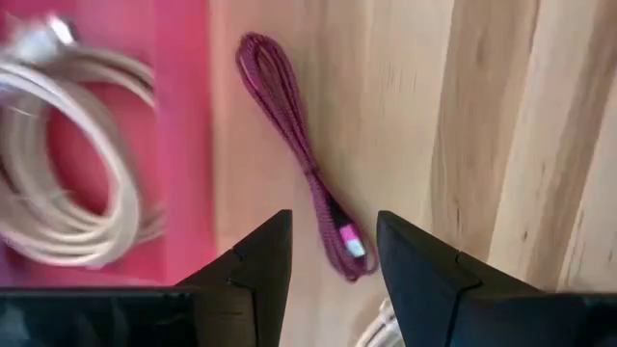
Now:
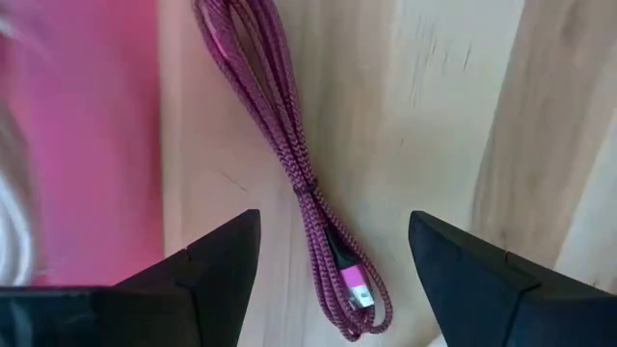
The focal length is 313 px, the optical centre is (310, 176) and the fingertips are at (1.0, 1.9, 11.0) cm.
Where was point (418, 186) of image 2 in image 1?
[390, 170]
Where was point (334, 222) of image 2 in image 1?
[332, 195]
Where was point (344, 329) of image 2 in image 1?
[346, 275]
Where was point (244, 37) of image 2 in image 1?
[267, 75]
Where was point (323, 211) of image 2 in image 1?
[325, 188]
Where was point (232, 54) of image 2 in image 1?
[260, 87]
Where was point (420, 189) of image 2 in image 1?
[391, 171]
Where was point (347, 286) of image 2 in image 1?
[344, 242]
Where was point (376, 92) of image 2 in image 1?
[356, 105]
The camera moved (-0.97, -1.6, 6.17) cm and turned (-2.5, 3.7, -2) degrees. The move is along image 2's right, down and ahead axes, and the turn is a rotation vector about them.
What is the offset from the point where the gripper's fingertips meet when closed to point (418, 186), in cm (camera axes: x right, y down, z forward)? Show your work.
In image 1: (390, 170)
Lens distortion: small
Corrected for the turn = (390, 170) rotated by (2.5, -3.7, 2) degrees = (369, 159)
Disparity in x = 369 - 418 = -49 px
Pixels from centre = 369 - 310 = 59 px
Depth = (focal length * move right - pixels from centre * move ahead) / disparity = (313 * (-0.97) - 59 * 6.17) / (-49) = (-303.61 - 364.03) / (-49) = -667.64 / (-49) = 13.6 cm
Right of the camera = (x - centre x) * depth / focal length = (418 - 310) * 13.6 / 313 = 4.7 cm
Down from the camera = (y - centre y) * depth / focal length = (186 - 176) * 13.6 / 313 = 0.4 cm
Offset = (right, down, depth) - fingertips = (4.7, 0.4, 13.6) - (1.0, 1.9, 11.0) = (3.7, -1.5, 2.6) cm
Between the fingers? no
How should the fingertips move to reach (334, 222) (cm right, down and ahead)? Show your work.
In image 1: (332, 195)
Lens distortion: small
Corrected for the turn = (332, 195) rotated by (2.5, -3.7, 2) degrees = (311, 182)
Disparity in y = 182 - 222 = -40 px
Pixels from centre = 182 - 176 = 6 px
Depth = (focal length * move down - pixels from centre * move ahead) / disparity = (313 * (-1.6) - 6 * 6.17) / (-40) = (-500.8 - 37.02) / (-40) = -537.82 / (-40) = 13.4 cm
Right of the camera = (x - centre x) * depth / focal length = (334 - 310) * 13.4 / 313 = 1.0 cm
Down from the camera = (y - centre y) * depth / focal length = (222 - 176) * 13.4 / 313 = 2.0 cm
Offset = (right, down, depth) - fingertips = (1.0, 2.0, 13.4) - (1.0, 1.9, 11.0) = (0.0, 0.1, 2.4) cm
Between the fingers? no
